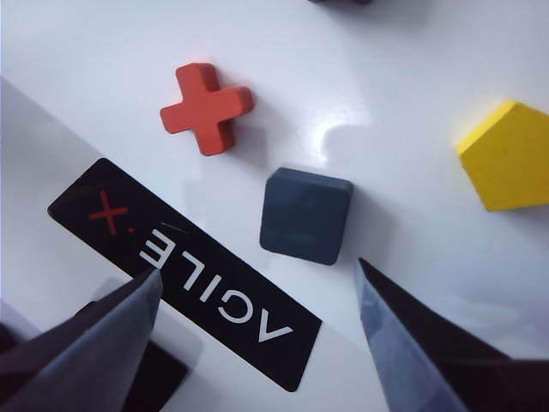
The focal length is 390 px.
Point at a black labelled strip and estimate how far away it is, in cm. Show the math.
Position in the image: (184, 275)
Endpoints: (72, 183), (308, 359)
Span in the image = √((308 − 72)² + (359 − 183)²) = 294 px
Physical span ≈ 17.6 cm
Depth = focal length × physical span ÷ span in the image = 390 × 17.6 ÷ 294 = 23.3 cm
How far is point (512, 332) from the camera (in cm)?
15.6
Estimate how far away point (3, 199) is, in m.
0.252
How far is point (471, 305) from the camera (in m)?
0.157
